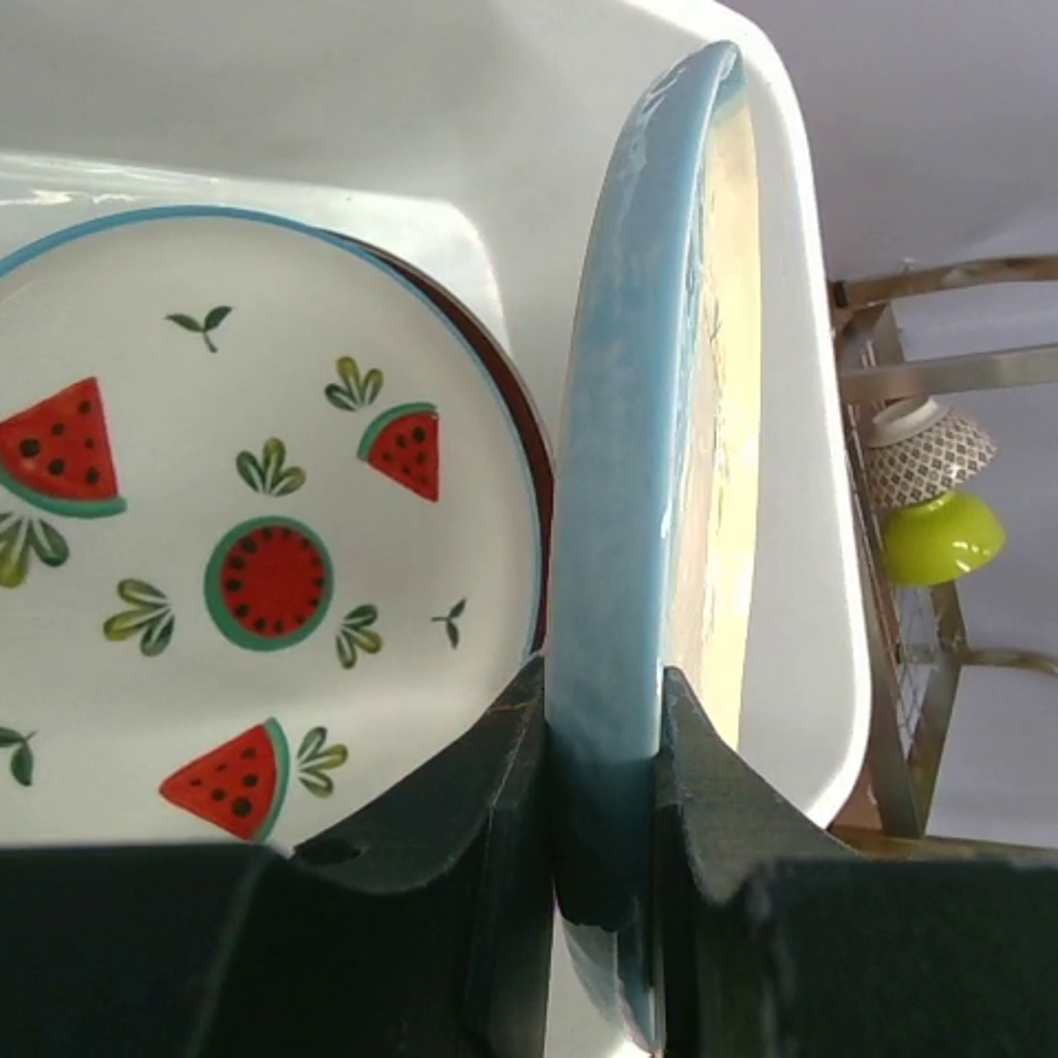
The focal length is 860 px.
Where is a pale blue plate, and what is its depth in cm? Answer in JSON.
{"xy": [638, 419], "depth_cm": 10.3}
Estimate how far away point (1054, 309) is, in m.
0.74
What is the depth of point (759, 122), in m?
0.30
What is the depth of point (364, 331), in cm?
28.1
